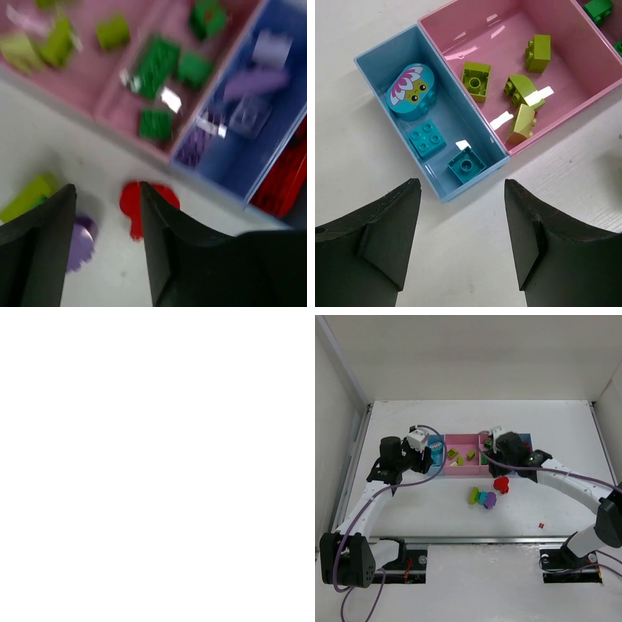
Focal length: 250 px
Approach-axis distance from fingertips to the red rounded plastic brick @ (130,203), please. Along the gripper's pointing direction, the red rounded plastic brick @ (130,203) lies ahead of the fingertips by 5.1 cm.
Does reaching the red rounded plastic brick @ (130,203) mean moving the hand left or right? With the gripper as reference, the red rounded plastic brick @ (130,203) sits to the right.
